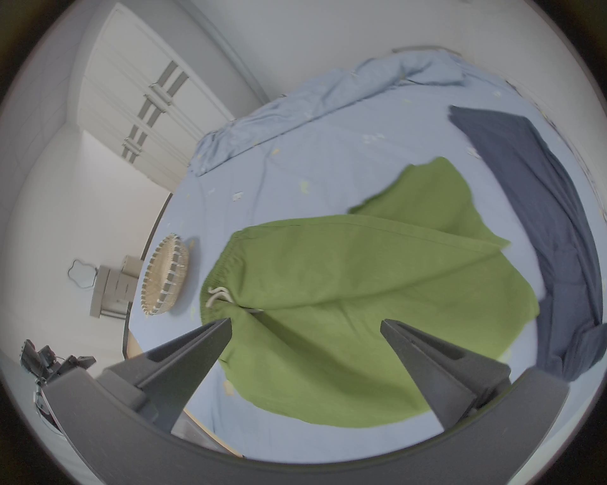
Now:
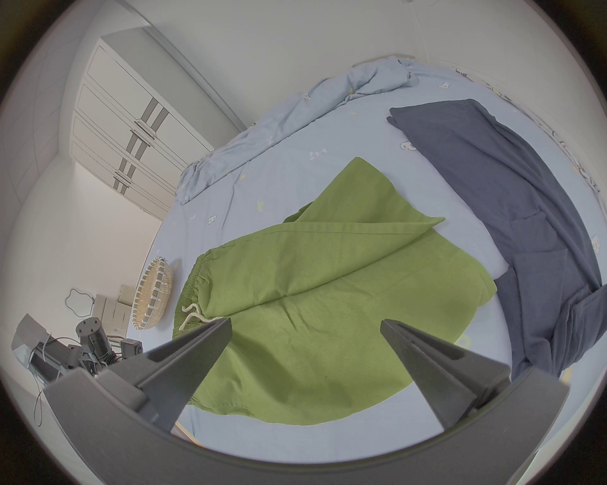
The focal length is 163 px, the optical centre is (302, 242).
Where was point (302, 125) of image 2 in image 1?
[347, 103]
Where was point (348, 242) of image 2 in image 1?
[427, 250]
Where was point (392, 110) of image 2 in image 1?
[452, 108]
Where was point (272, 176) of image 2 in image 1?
[317, 155]
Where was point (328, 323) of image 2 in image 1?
hidden
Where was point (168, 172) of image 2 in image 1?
[183, 140]
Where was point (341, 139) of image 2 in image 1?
[399, 127]
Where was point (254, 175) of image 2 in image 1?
[291, 150]
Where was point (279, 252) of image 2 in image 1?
[347, 250]
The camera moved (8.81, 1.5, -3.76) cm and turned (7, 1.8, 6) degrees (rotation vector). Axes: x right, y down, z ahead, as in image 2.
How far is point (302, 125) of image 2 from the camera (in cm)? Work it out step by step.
In image 1: (347, 103)
Lens distortion: too large to triangulate
Depth by eye ≈ 52.5 cm
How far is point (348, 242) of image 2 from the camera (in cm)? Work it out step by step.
In image 1: (427, 250)
Lens distortion: too large to triangulate
Depth by eye ≈ 21.1 cm
